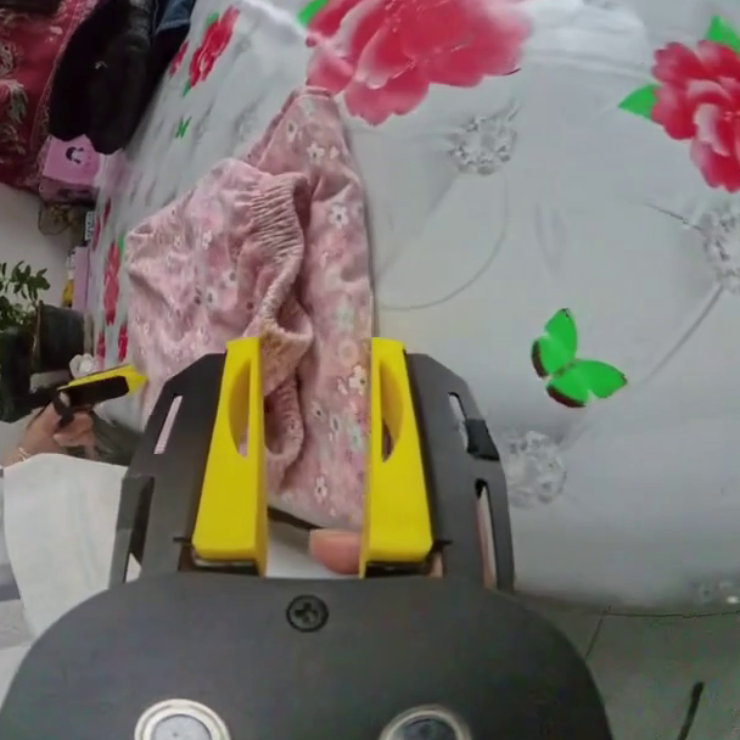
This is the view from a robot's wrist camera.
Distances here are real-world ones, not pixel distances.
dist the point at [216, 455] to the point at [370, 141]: 19.1 cm
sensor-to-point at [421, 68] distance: 15.1 cm
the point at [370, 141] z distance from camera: 17.7 cm
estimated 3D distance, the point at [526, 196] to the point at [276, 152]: 16.0 cm
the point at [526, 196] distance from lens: 13.1 cm
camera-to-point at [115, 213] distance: 63.6 cm
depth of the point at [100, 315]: 73.2 cm
